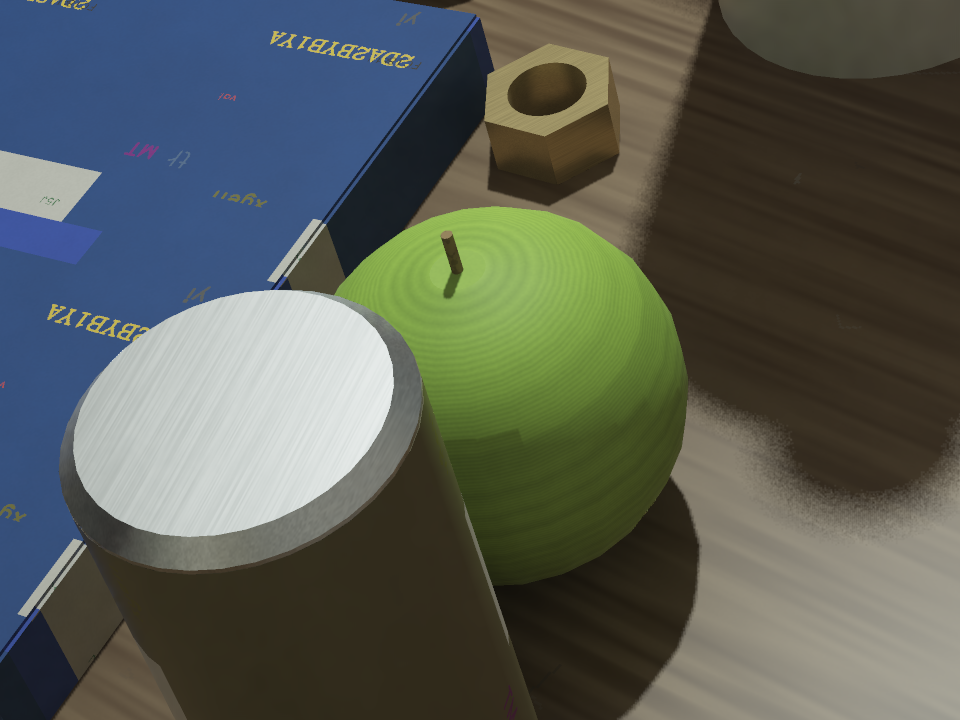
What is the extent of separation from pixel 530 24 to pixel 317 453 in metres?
0.293

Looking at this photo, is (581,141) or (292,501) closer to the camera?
(292,501)

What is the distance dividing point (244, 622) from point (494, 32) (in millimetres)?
304

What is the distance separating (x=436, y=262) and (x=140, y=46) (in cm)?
19.1

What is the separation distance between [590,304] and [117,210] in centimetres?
16.8

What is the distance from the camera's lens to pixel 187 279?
2.013 ft

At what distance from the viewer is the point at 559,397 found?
1.669ft

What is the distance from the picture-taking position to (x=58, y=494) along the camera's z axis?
0.572 metres

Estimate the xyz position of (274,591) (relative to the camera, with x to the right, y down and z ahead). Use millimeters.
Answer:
(-35, 39, 426)

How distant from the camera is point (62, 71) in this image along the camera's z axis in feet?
2.245

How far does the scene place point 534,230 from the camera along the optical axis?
0.530 meters

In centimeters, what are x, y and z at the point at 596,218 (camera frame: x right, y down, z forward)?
(2.9, -3.6, 63.7)

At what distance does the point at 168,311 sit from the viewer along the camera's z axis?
0.607m

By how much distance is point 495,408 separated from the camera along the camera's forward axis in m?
0.507

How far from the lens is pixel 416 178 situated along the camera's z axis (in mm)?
651

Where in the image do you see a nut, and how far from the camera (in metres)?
(553, 114), 0.642 metres

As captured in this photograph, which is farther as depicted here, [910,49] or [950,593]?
[910,49]

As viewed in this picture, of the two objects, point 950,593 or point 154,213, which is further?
point 154,213
